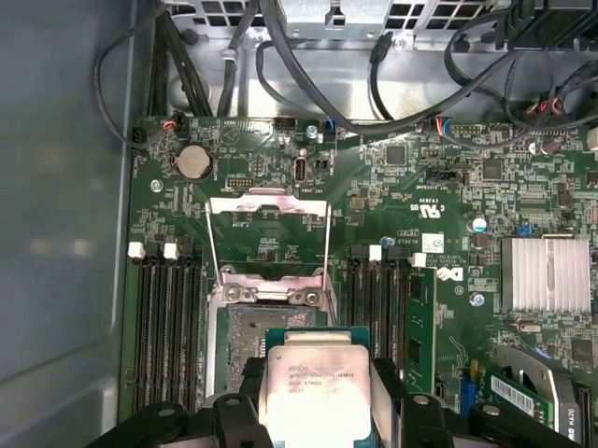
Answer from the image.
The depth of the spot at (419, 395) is 11.3 centimetres.
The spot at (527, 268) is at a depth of 20.5 centimetres.
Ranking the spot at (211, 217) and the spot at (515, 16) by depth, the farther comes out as the spot at (211, 217).
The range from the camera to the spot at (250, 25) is 23.8 centimetres.
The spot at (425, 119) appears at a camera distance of 22.2 centimetres.
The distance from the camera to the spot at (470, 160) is 22.4 centimetres.
